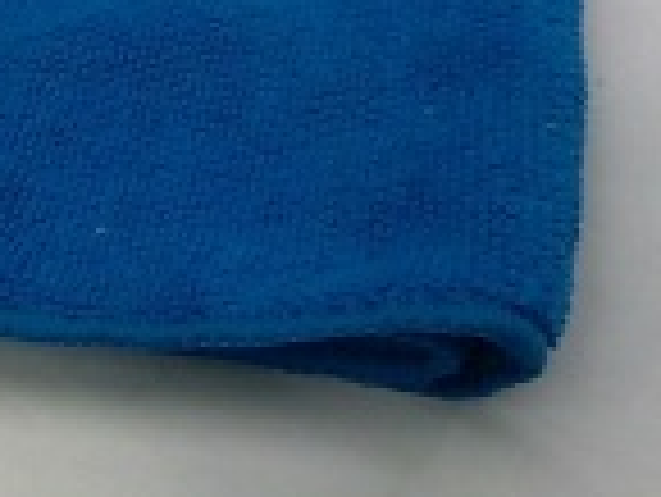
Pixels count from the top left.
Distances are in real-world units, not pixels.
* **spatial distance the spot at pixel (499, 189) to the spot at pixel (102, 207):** 65 mm.
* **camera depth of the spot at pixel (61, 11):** 194 mm.
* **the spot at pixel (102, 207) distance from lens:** 167 mm.
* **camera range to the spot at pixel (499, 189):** 166 mm.
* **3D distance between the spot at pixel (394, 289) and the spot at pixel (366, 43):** 55 mm.
